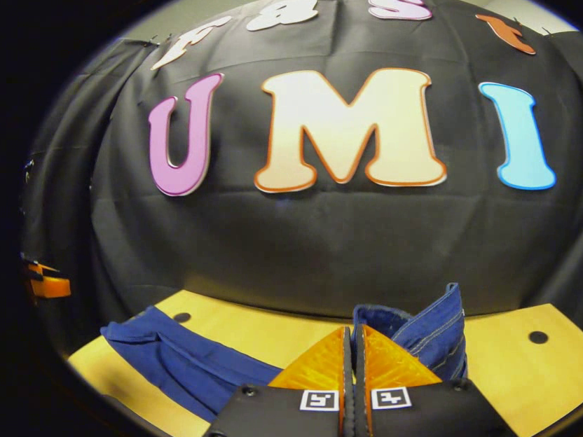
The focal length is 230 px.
the jeans at pixel x=200, y=363 camera depth (m) = 0.330
the spot at pixel x=382, y=99 z distance from camera (m) = 0.357
3D dist the jeans at pixel x=200, y=363 to the spot at pixel x=457, y=133 (m) = 0.724
front-most of the spot at pixel x=253, y=104, the spot at pixel x=413, y=164 = spot at pixel x=413, y=164
